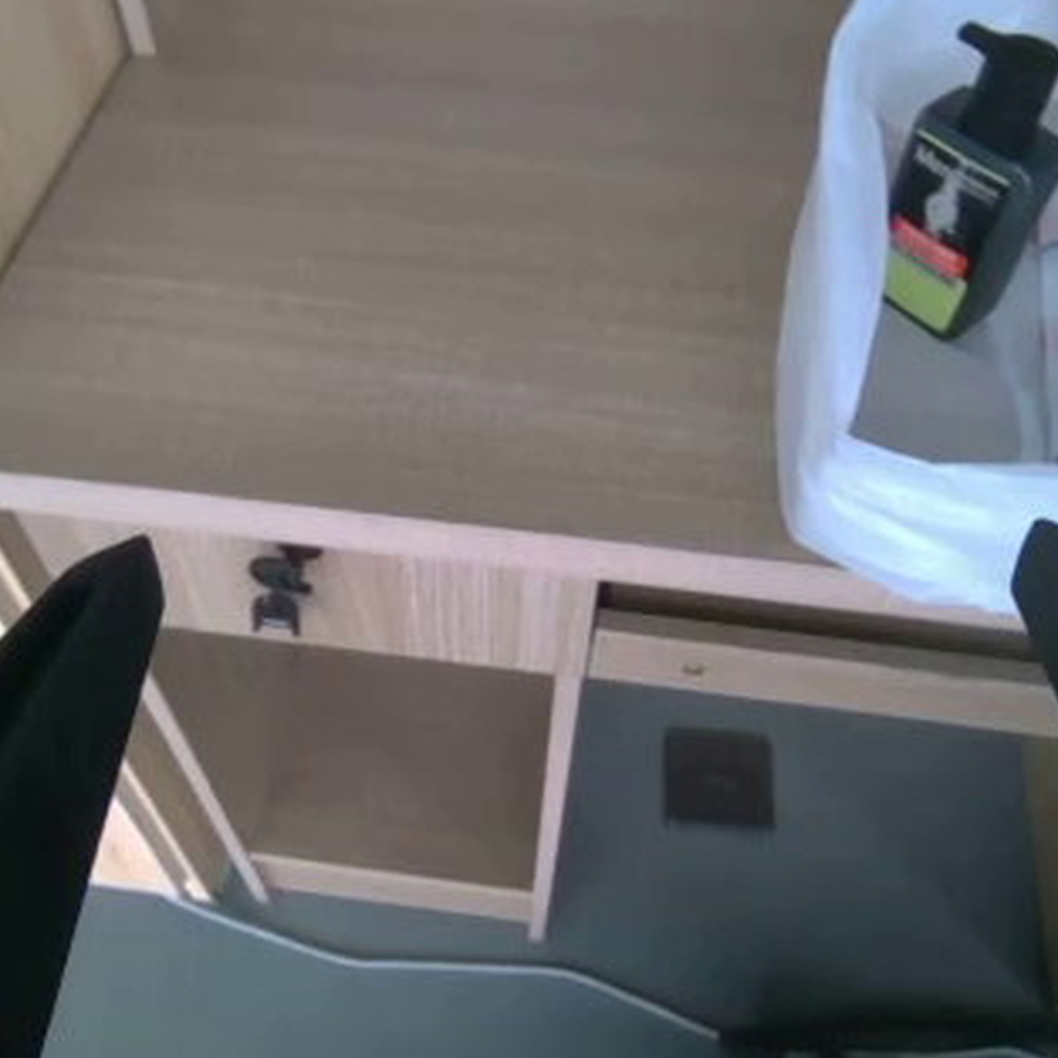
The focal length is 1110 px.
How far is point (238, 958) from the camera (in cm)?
105.3
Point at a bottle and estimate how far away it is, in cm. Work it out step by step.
Location: (978, 174)
Edges: (907, 147), (1038, 211)
Size in pixels = sqrt((1038 - 907)^2 + (211 - 147)^2) = 146 px
Physical size ≈ 6.0 cm
Depth = focal length * physical size / size in pixels = 1110 * 6.0 / 146 = 45.6 cm
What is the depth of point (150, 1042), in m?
1.013
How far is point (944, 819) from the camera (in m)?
1.116
